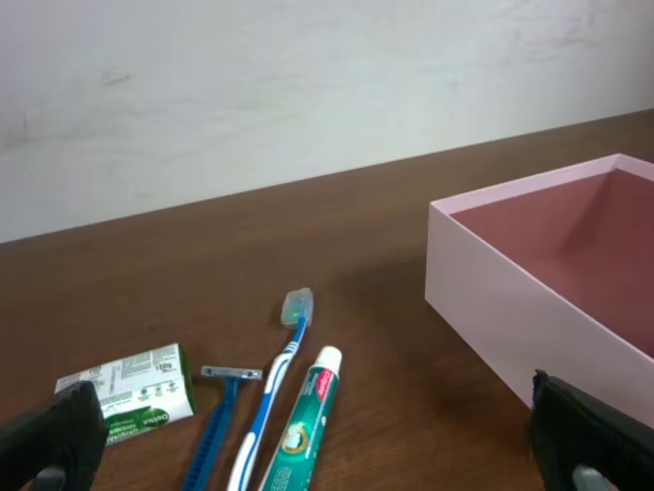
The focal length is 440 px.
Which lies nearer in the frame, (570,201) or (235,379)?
(235,379)

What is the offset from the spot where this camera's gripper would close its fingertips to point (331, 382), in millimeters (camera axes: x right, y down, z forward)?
(6, 57, 199)

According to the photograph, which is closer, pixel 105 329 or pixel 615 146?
pixel 105 329

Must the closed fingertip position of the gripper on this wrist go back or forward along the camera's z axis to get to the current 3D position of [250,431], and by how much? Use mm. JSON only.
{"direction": "forward", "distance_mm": 178}

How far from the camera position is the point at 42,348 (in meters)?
0.375

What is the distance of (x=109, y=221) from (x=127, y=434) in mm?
366

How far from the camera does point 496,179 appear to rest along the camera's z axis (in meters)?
0.586

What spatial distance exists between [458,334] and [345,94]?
0.382 meters

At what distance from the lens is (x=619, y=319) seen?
1.132 feet

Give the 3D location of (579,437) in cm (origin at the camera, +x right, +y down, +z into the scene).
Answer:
(4.5, 3.4, 7.8)

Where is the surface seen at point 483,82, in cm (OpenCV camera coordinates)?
(23.1, -24.1, 65.7)

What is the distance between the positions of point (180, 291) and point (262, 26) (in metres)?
0.331

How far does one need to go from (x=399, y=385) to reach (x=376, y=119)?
426mm

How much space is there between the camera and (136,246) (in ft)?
1.692

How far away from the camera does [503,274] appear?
27.7 cm

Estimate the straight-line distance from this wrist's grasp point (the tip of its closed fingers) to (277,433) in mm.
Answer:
207

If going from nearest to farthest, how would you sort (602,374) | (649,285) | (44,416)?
(44,416), (602,374), (649,285)

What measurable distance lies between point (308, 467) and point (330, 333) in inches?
4.95

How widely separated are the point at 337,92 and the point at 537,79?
32.6cm

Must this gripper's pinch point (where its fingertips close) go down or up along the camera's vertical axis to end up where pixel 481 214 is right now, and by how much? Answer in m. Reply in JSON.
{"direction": "up", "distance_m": 0.058}

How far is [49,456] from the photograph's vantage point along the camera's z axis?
2.98 inches

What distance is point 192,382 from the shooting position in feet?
1.065

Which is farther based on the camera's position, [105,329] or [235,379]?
[105,329]

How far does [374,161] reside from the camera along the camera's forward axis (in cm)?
66.4

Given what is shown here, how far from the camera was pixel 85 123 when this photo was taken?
519mm

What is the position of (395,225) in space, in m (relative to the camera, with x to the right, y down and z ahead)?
(0.078, -0.022, 0.505)

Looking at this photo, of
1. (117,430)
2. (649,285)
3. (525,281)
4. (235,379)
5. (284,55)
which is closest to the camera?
(525,281)
